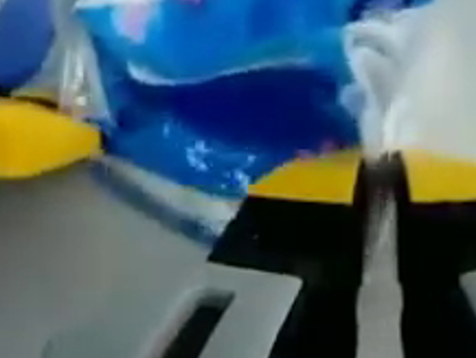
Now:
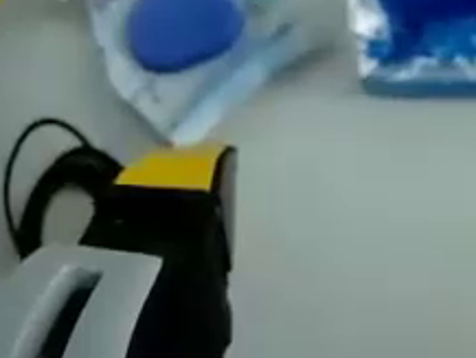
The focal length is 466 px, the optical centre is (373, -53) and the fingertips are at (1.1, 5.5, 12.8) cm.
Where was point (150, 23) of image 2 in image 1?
[1, 33]
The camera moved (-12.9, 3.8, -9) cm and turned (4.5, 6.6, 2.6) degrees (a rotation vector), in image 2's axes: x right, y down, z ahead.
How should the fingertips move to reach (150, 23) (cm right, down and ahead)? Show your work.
In image 1: (1, 33)
Lens distortion: too large to triangulate
Depth ≈ 29.3 cm
Right of the camera ≈ -15.4 cm
Down from the camera ≈ 5.2 cm
From the fingertips = (right, down, depth) - fingertips = (-15.4, 5.2, 29.3) - (1.1, 5.5, 12.8) = (-16.5, -0.3, 16.5) cm
Would closing now pinch that exact spot? no
